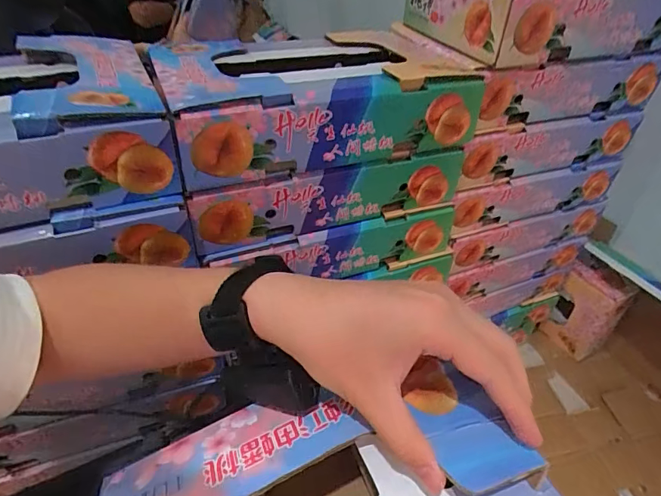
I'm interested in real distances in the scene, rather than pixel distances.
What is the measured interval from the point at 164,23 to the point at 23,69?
153.9 cm

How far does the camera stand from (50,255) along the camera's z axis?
45.3 centimetres

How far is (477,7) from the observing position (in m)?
0.633

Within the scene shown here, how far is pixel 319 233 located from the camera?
2.005ft

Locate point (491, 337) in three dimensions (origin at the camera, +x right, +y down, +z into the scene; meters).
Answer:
(0.091, 0.050, 0.245)

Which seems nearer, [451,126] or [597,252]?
[451,126]

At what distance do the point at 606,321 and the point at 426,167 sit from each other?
77.6 cm

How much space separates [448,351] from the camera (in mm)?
232

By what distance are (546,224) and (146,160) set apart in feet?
2.507

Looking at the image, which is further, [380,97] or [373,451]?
[380,97]

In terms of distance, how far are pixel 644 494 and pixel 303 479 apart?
3.090 ft

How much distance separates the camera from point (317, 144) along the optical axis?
52.9cm

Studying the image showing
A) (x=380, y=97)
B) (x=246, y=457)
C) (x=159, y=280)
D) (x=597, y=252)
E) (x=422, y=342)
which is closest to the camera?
(x=422, y=342)

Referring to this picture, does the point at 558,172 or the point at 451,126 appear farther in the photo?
the point at 558,172

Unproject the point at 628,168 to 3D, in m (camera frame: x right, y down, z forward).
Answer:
(0.740, -0.197, 1.081)

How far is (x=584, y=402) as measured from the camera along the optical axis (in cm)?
105.9

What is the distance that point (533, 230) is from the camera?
0.875 m

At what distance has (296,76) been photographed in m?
0.552

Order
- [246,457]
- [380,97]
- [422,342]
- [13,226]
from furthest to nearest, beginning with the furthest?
[380,97]
[13,226]
[246,457]
[422,342]

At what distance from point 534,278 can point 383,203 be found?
1.850ft

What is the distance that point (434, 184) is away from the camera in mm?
648

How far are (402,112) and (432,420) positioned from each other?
40.4cm

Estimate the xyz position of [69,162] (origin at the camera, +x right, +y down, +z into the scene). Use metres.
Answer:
(-0.255, -0.084, 0.426)
